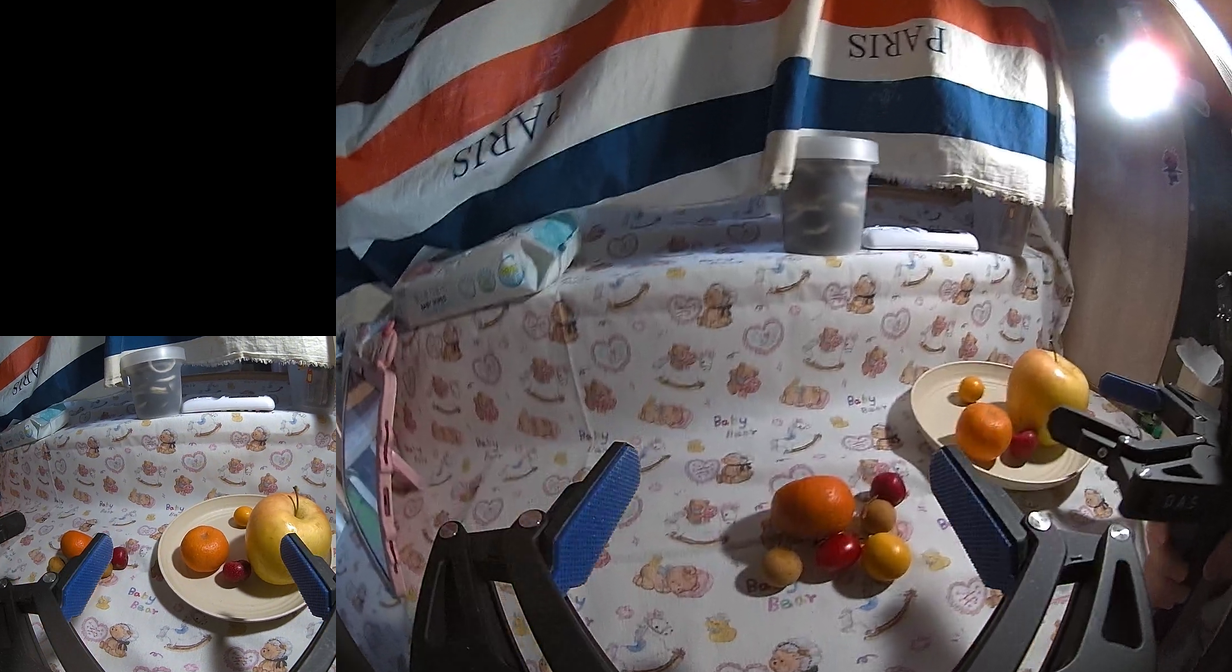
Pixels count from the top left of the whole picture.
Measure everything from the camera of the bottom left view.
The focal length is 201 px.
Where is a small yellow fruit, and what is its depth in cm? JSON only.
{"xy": [242, 515], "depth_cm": 25.4}
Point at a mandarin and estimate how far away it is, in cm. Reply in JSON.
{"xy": [204, 548], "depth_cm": 18.5}
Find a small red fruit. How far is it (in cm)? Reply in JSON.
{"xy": [235, 570], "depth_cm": 17.2}
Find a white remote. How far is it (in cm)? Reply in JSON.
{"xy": [228, 403], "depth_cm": 27.7}
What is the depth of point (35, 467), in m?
0.34
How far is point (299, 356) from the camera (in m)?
0.19
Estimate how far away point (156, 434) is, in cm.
28.9
